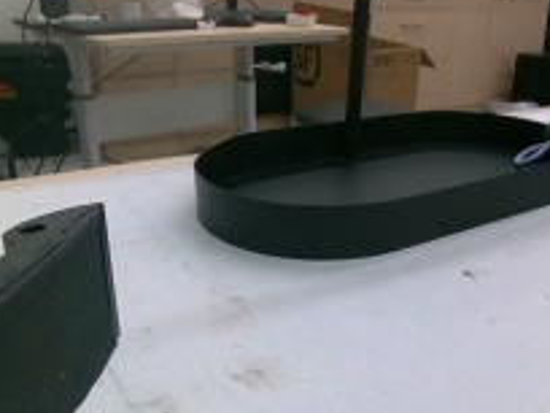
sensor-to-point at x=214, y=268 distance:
299 mm
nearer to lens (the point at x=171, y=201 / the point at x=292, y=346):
The point at x=292, y=346
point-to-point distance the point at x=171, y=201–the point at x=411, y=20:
2884 mm
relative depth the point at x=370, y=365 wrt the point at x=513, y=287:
-52 mm
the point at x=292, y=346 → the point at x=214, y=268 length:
78 mm
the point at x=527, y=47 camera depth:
3391 mm
